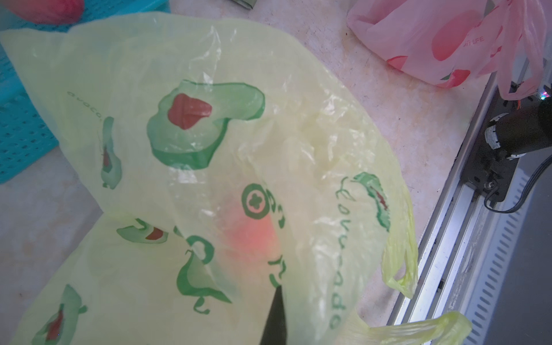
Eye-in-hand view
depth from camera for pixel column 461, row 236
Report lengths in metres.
roughly 0.297 m
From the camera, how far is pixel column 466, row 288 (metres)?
roughly 0.282 m
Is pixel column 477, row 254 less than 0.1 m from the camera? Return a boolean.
false
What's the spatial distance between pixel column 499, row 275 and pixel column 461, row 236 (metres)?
roughly 0.077 m
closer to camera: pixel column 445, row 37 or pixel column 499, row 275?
pixel column 445, row 37
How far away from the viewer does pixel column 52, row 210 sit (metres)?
roughly 0.239 m
